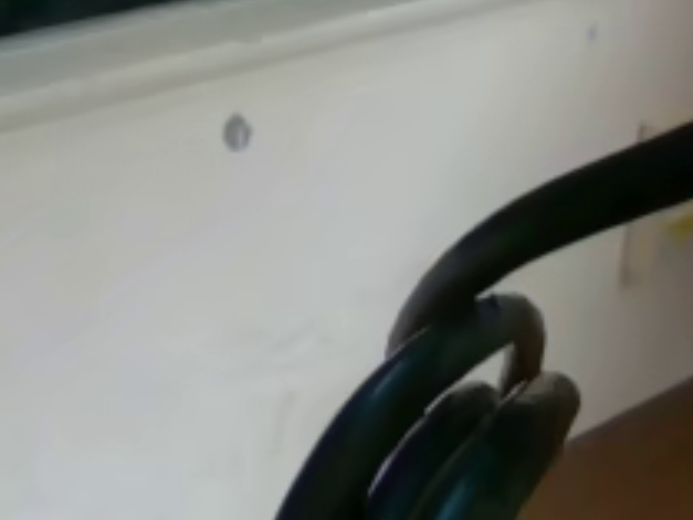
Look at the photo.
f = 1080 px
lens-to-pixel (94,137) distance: 54 centimetres
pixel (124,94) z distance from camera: 55 centimetres
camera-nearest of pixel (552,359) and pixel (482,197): Pixel (482,197)
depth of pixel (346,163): 64 centimetres
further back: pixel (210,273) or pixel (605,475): Pixel (605,475)
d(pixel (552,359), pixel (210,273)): 33 centimetres
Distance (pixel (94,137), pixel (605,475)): 51 centimetres
